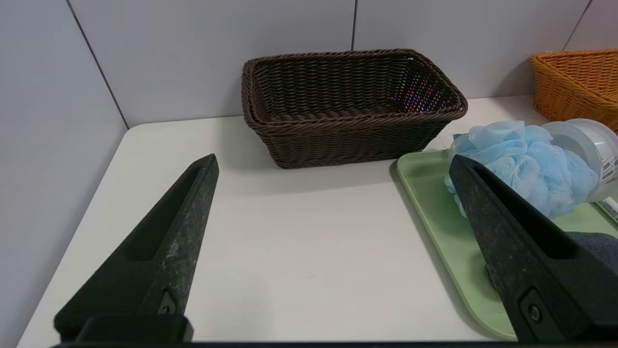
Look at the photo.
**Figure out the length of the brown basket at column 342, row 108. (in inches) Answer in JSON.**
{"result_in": 11.4}

